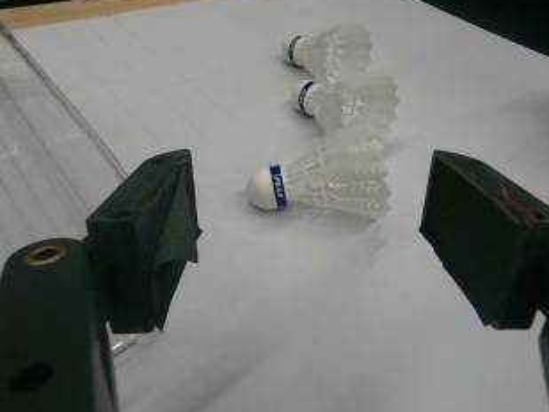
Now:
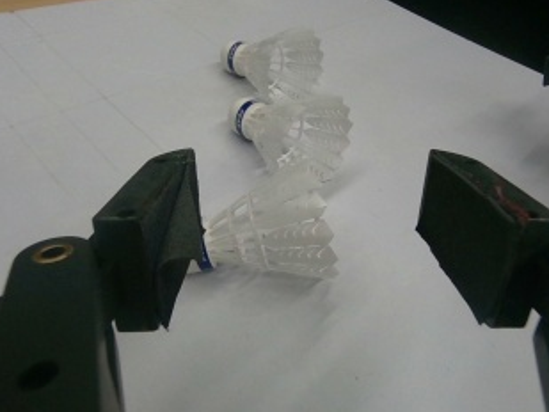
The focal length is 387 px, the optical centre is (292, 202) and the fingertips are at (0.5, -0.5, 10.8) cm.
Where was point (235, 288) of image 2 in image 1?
[303, 224]
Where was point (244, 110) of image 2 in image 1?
[306, 89]
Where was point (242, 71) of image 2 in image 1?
[301, 61]
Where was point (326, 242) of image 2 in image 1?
[381, 179]
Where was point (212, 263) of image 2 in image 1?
[287, 201]
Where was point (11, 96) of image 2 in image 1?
[116, 79]
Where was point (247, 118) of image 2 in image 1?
[309, 95]
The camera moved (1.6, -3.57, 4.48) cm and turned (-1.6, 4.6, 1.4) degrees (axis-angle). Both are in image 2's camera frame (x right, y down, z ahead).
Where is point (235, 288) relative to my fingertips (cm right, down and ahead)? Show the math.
Match in image 1: (303, 224)
Lens distortion: small
Without the rotation = (303, 224) rotated by (1.6, -4.6, -1.4) degrees = (272, 213)
Parallax in y = 213 - 288 = -75 px
Pixels from centre = 213 - 202 = 11 px
Depth = (focal length × move down - pixels from centre × move ahead) / parallax = (387 × (-3.57) - 11 × 4.48) / (-75) = (-1381.59 - 49.28) / (-75) = -1430.87 / (-75) = 19.1 cm
Right of the camera = (x - centre x) × depth / focal length = (235 - 292) × 19.1 / 387 = -2.8 cm
Down from the camera = (y - centre y) × depth / focal length = (288 - 202) × 19.1 / 387 = 4.2 cm
Offset = (right, down, depth) - fingertips = (-2.8, 4.2, 19.1) - (0.5, -0.5, 10.8) = (-3.3, 4.7, 8.3) cm
Between the fingers? no
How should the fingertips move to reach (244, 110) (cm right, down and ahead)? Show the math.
Match in image 1: (306, 89)
Lens distortion: small
Without the rotation = (306, 89) rotated by (1.6, -4.6, -1.4) degrees = (272, 77)
Parallax in y = 77 - 110 = -33 px
Pixels from centre = 77 - 202 = -125 px
Depth = (focal length × move down - pixels from centre × move ahead) / parallax = (387 × (-3.57) - (-125) × 4.48) / (-33) = (-1381.59 - (-560)) / (-33) = -821.59 / (-33) = 24.9 cm
Right of the camera = (x - centre x) × depth / focal length = (244 - 292) × 24.9 / 387 = -3.1 cm
Down from the camera = (y - centre y) × depth / focal length = (110 - 202) × 24.9 / 387 = -5.9 cm
Offset = (right, down, depth) - fingertips = (-3.1, -5.9, 24.9) - (0.5, -0.5, 10.8) = (-3.6, -5.4, 14.1) cm
Between the fingers? no
